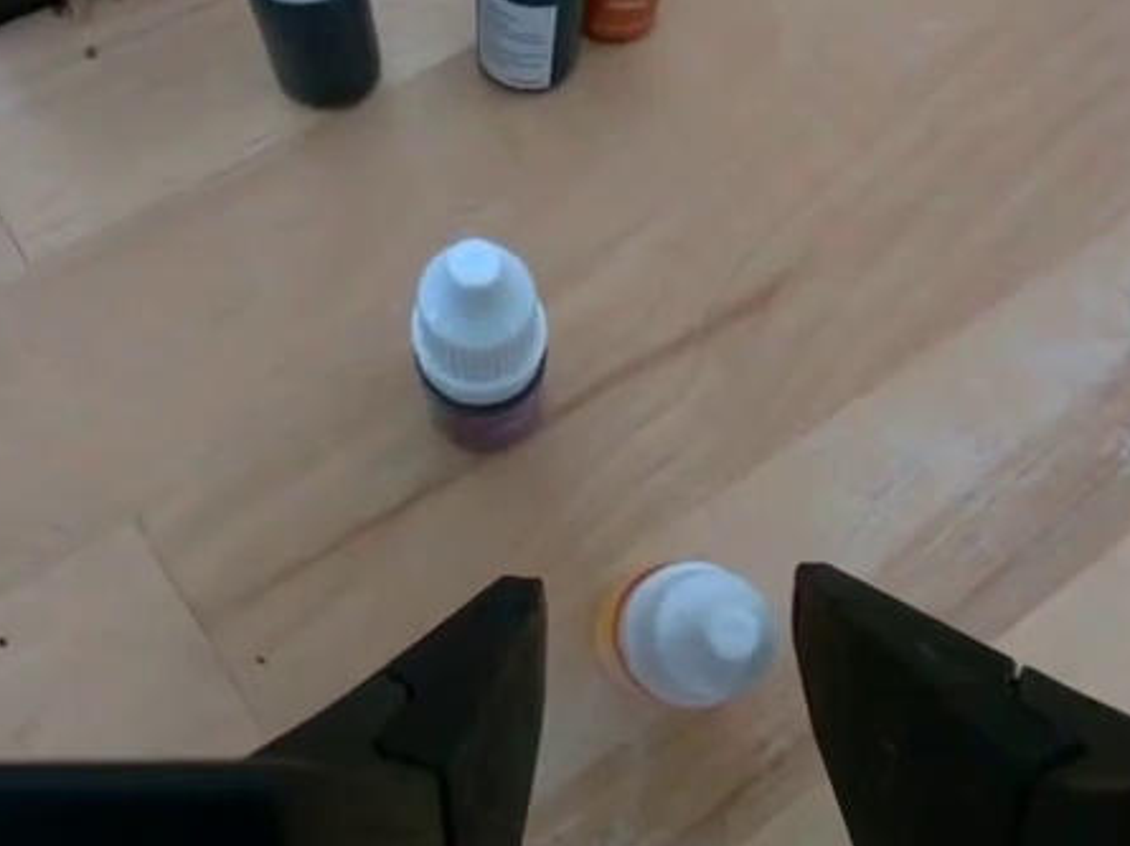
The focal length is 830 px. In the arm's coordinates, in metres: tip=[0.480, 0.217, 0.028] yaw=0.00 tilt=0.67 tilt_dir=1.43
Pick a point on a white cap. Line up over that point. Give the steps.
White cap: at (686, 633)
Spot straight below the gripper: (672, 594)
Error right in the picture ≈ -0.002 m
Error up in the picture ≈ -0.007 m
Picture right, in the arm's axes = (cos(yaw), sin(yaw)) = (cos(0.00), sin(0.00)) = (1.000, 0.000)
Picture up, in the arm's axes = (-sin(yaw), cos(yaw)) = (0.000, 1.000)
Move = error right * picture right + error up * picture up = -0.002 * (1.000, 0.000) + (-0.007) * (0.000, 1.000) = (-0.002, -0.007) m
Target = tip + move = (0.480, 0.217) + (-0.002, -0.007) = (0.478, 0.210) m
Distance to move = sqrt((-0.002)^2 + (-0.007)^2) = 0.007 m
Lined up before the move (within 0.02 m)? 0.007 < 0.02, so yes
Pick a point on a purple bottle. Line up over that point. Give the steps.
Purple bottle: at (476, 344)
Spot straight below the gripper: (672, 594)
Error right in the picture ≈ -0.027 m
Error up in the picture ≈ 0.027 m
Picture right, in the arm's axes = (cos(yaw), sin(yaw)) = (cos(0.00), sin(0.00)) = (1.000, 0.000)
Picture up, in the arm's axes = (-sin(yaw), cos(yaw)) = (0.000, 1.000)
Move = error right * picture right + error up * picture up = -0.027 * (1.000, 0.000) + 0.027 * (0.000, 1.000) = (-0.027, 0.027) m
Target = tip + move = (0.480, 0.217) + (-0.027, 0.027) = (0.453, 0.244) m
Distance to move = sqrt((-0.027)^2 + 0.027^2) = 0.038 m
Lined up before the move (within 0.02 m)? 0.038 >= 0.02, so no
